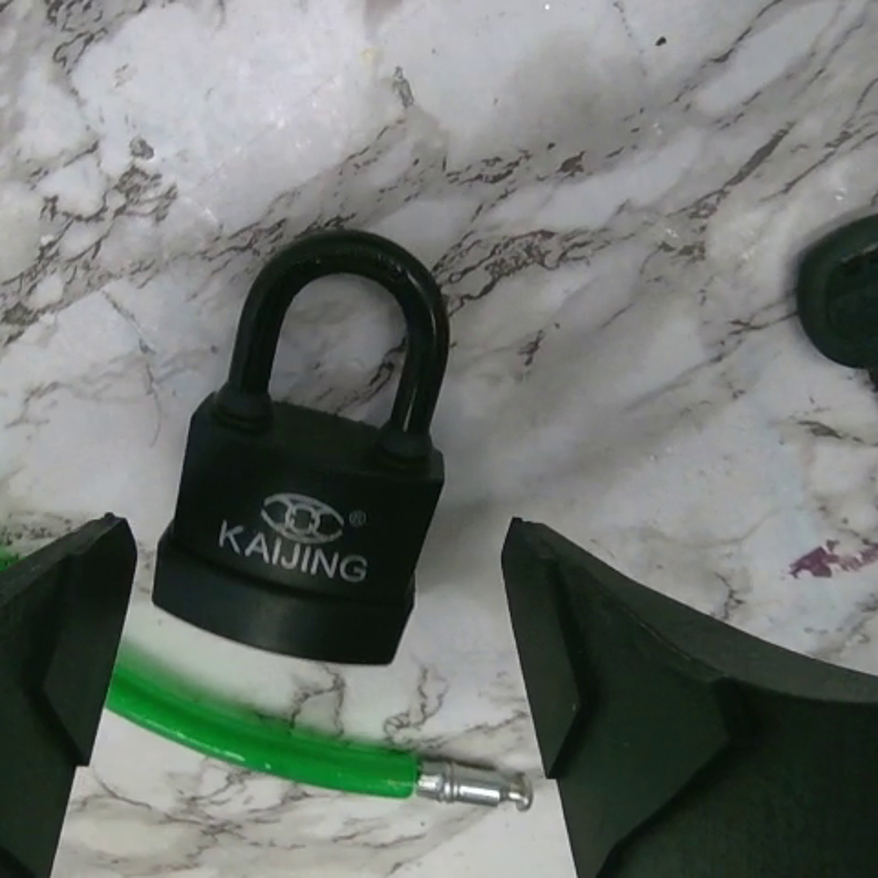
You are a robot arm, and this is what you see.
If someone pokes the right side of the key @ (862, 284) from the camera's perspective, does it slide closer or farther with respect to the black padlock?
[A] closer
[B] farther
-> A
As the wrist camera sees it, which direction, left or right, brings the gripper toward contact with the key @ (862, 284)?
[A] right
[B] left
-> A
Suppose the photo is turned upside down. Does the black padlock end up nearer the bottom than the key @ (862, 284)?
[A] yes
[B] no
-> B
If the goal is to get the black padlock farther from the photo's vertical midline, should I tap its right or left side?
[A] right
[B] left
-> A
